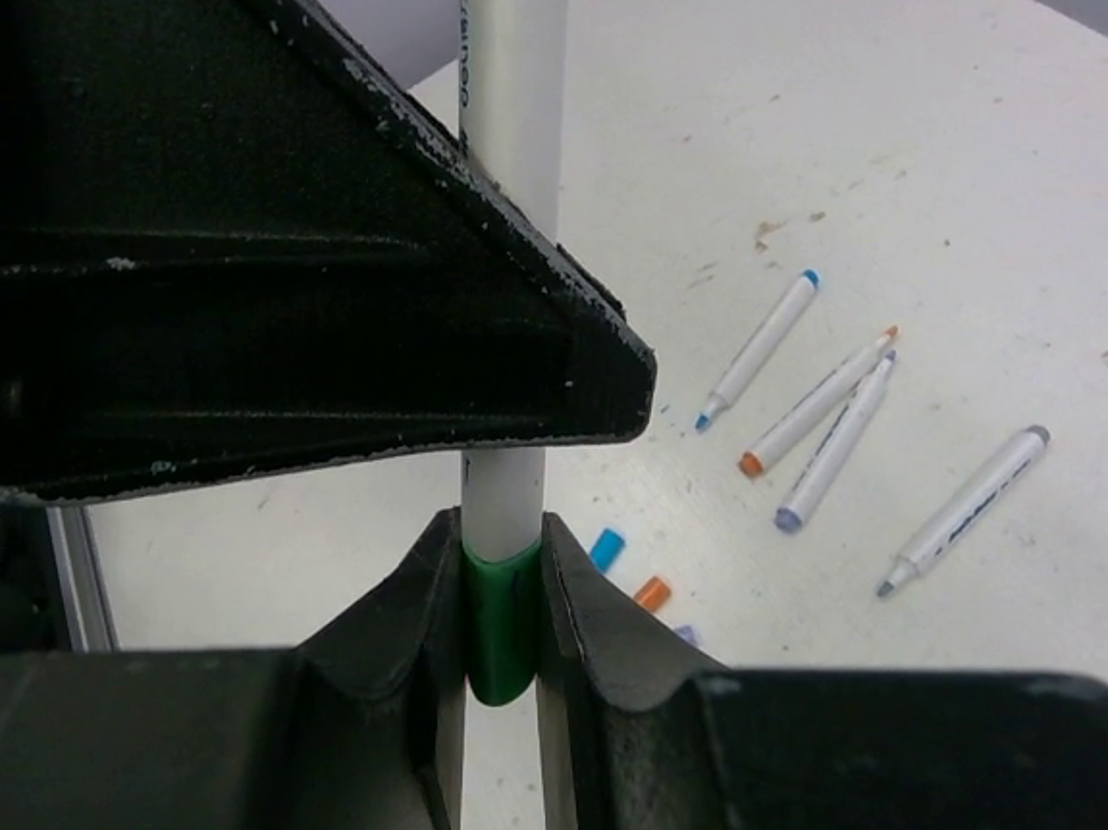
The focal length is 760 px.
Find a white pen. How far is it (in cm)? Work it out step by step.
Pixel: (1024, 449)
Opposite edges: (877, 596), (1045, 428)
Size in pixels = sqrt((1045 - 877)^2 + (596 - 428)^2) = 238 px
Real size ≈ 11.3 cm
Depth = focal length * real size / size in pixels = 760 * 11.3 / 238 = 36.1 cm
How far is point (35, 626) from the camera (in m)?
0.45
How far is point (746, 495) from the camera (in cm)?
38.7
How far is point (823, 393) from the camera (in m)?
0.39
